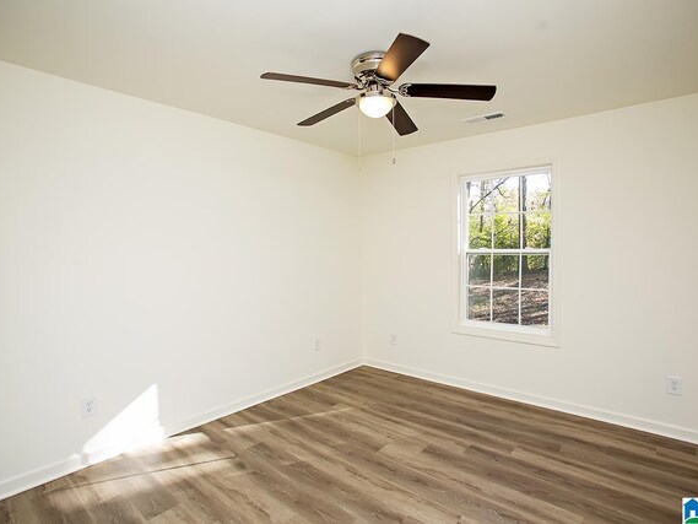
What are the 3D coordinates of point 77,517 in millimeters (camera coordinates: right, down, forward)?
(-1453, 1370, 2143)

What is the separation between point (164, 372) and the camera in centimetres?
304

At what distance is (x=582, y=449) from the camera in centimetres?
270

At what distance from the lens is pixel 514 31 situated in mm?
1969

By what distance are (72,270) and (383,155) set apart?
3209 millimetres

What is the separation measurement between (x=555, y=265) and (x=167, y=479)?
11.0 ft

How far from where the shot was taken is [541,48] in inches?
83.9

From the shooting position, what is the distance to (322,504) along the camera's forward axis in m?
2.21

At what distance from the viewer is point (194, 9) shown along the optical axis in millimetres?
1808

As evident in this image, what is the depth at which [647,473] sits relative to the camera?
2405 millimetres

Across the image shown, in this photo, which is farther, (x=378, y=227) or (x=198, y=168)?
(x=378, y=227)

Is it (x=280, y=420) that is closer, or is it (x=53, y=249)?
(x=53, y=249)

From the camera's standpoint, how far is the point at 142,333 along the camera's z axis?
292cm

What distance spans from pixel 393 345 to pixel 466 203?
1799 mm

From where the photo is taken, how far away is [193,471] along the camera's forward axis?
2542 mm

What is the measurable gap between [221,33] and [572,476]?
3230 mm

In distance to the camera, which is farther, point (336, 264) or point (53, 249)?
point (336, 264)

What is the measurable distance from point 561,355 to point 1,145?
14.0ft

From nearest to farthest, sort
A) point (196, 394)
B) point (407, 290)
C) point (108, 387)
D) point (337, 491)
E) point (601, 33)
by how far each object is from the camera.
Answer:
point (601, 33)
point (337, 491)
point (108, 387)
point (196, 394)
point (407, 290)

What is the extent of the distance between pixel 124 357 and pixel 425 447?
7.32 feet

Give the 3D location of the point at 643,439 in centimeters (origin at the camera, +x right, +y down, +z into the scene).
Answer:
(216, 130, 282)

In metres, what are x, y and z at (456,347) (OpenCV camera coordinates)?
(1.11, 0.88, 4.01)

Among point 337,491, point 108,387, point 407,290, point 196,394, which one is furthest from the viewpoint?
point 407,290
